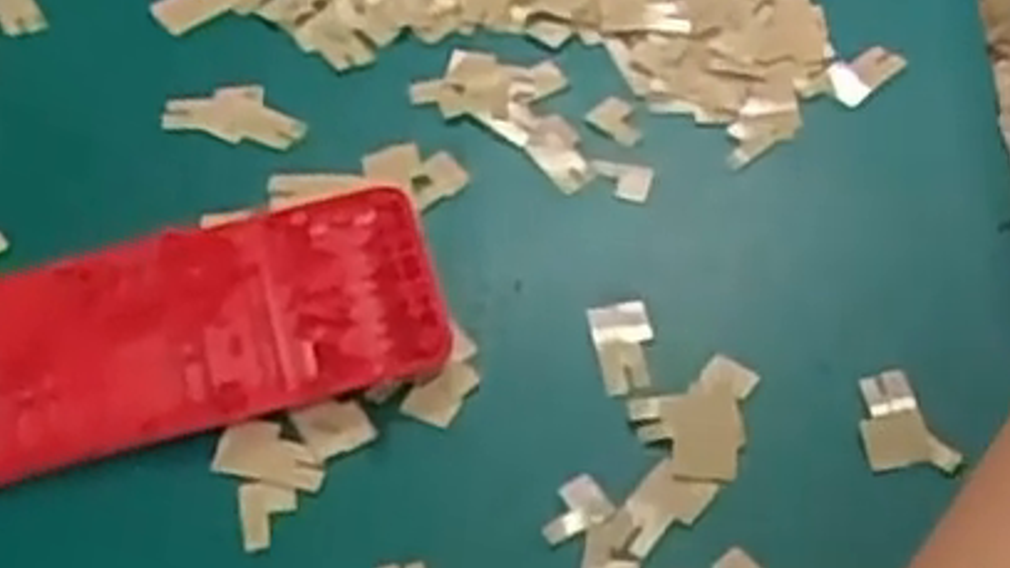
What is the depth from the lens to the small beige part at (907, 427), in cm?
39.9
